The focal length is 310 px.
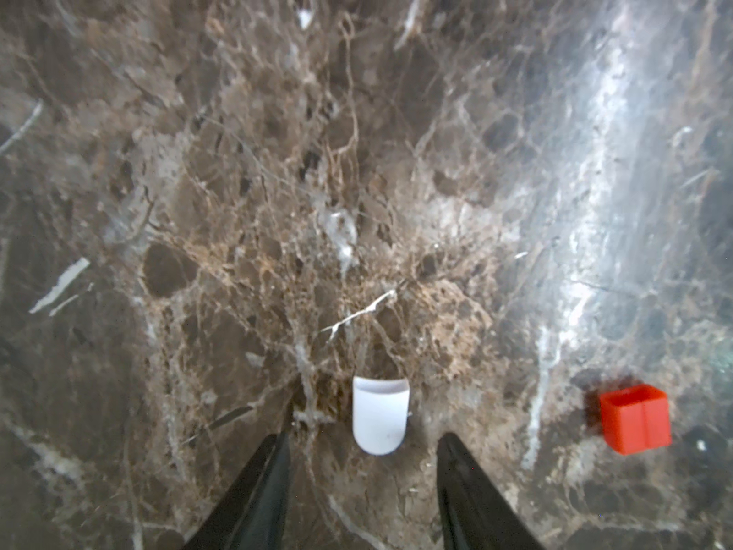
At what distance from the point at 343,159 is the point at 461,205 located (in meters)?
0.037

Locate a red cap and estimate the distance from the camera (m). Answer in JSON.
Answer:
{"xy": [634, 418], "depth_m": 0.096}

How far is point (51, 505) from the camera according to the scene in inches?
4.25

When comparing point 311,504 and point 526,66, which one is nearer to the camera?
point 526,66

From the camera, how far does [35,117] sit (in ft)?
0.286

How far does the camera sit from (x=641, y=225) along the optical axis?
0.309 ft

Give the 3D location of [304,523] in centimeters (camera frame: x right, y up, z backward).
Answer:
(-2.2, -8.4, -11.0)

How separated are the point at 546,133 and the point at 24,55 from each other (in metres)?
0.149

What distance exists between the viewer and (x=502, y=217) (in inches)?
3.67

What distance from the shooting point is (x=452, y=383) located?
0.102 metres

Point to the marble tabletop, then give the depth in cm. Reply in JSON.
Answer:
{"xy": [259, 190], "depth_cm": 9.1}

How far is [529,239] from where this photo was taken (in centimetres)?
9.4

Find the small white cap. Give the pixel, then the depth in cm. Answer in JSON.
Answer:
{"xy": [380, 414], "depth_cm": 9.6}

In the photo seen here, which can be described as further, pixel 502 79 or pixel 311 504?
pixel 311 504

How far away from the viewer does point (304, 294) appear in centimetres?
9.6

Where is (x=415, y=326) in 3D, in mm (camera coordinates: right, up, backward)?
(16, -15, -99)

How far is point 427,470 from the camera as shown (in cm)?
10.7

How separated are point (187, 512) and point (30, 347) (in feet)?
0.244
